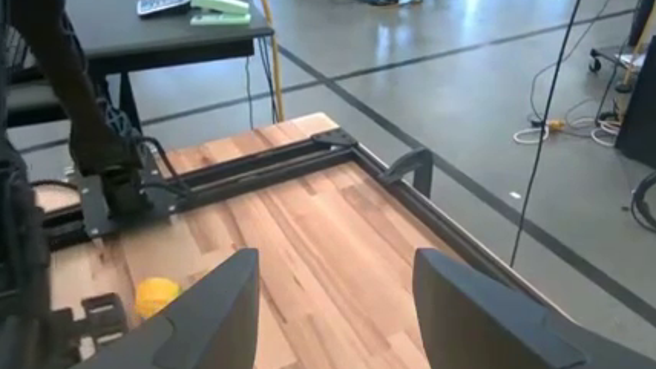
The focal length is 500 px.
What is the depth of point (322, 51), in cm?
367.7
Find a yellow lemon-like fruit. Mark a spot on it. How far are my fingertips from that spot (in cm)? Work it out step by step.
Where the fingertips would meet: at (344, 263), depth: about 10.9 cm
Yellow lemon-like fruit: at (158, 290), depth: about 55.4 cm
Forward = object depth - fingertip depth = 55.4 - 10.9 = 44.5 cm
Right of the fingertips: about -16.4 cm
Down from the fingertips: about 10.6 cm
Straight-line distance = sqrt(forward^2 + right^2 + down^2) = sqrt(44.5^2 + (-16.4)^2 + 10.6^2) = 48.6 cm
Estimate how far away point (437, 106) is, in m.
2.862
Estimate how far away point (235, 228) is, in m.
0.700
